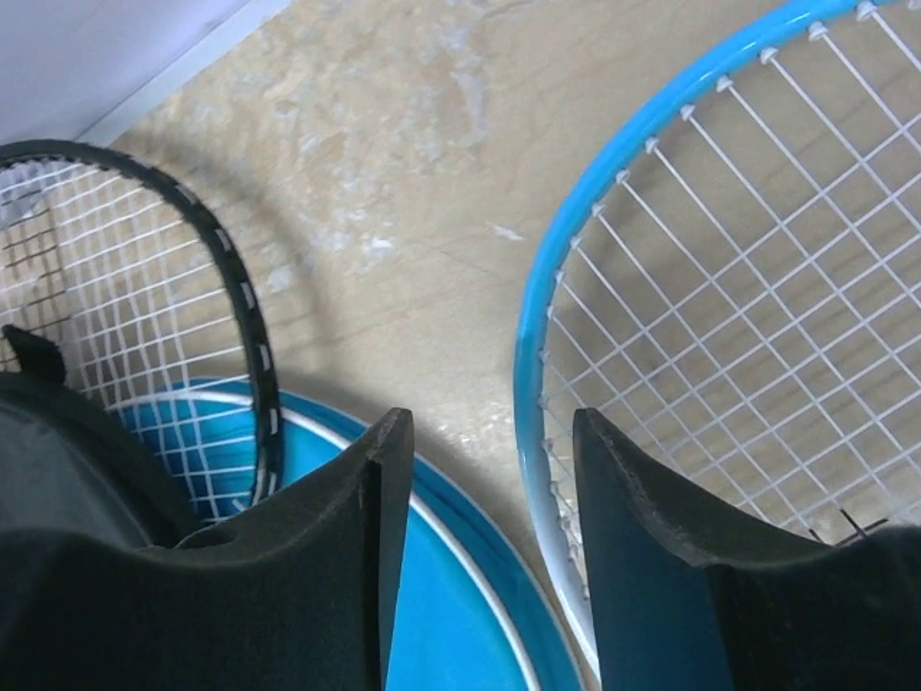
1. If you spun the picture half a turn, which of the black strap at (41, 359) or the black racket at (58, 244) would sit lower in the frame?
the black racket
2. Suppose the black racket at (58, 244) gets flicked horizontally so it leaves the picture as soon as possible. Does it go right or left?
left
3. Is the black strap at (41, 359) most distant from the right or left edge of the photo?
right
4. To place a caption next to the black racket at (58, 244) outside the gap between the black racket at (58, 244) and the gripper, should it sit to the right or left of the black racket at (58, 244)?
left
